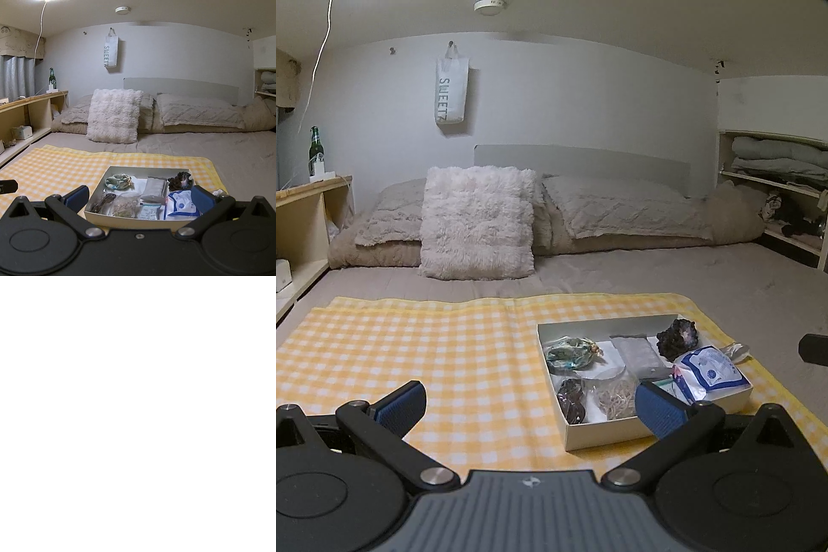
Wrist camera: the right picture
### What's the depth to the whole white box located at <616, 434>, in centimeters? Reply in plain English.
The whole white box located at <616, 434> appears at a camera distance of 36.5 cm.

### How far does the camera sit from the yellow checked cloth located at <446, 352>, in centimeters? Reply in plain English.
The yellow checked cloth located at <446, 352> sits 57.3 cm from the camera.

### Measure how far the whole white box located at <616, 434> and the yellow checked cloth located at <446, 352> are from each other. (Unit: centimeters) Reply in plain English.
The distance separating the whole white box located at <616, 434> and the yellow checked cloth located at <446, 352> is roughly 35.9 cm.

### Depth-wise, which is further back, the bed located at <744, 276> or the surface at <597, 304>? Reply in plain English.
Of the bed located at <744, 276> and the surface at <597, 304>, the camera is farther from the bed located at <744, 276>.

### checking depth order, the surface at <297, 355> or the surface at <655, 421> nearer the camera? Reply in plain English.
When the surface at <297, 355> and the surface at <655, 421> are compared by distance to the camera, the closer is the surface at <655, 421>.

### How far away does the surface at <720, 192> sit from the point where this was shot, in centimeters? Reply in plain English.
As far as I can tell, the surface at <720, 192> is 153.6 cm from the camera.

### The bed located at <744, 276> is how far from the surface at <297, 355>, in centimeters? Reply in plain English.
The surface at <297, 355> and the bed located at <744, 276> are 135.5 cm apart.

### Which has the lower depth value, the surface at <555, 307> or the surface at <792, 221>? Reply in plain English.
Out of the surface at <555, 307> and the surface at <792, 221>, closest to the camera is the surface at <555, 307>.

